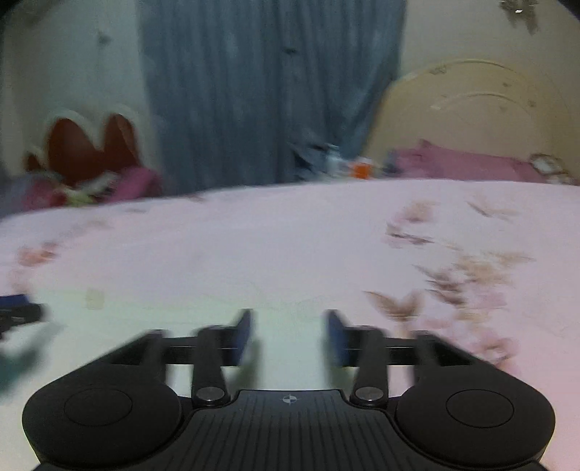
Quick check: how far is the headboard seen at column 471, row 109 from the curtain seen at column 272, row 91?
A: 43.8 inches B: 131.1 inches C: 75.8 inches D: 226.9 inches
A
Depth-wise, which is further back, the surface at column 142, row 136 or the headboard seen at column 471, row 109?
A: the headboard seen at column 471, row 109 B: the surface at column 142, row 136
B
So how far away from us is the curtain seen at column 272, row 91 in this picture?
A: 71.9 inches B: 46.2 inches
B
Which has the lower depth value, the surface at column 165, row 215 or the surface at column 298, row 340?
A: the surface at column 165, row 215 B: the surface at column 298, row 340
B
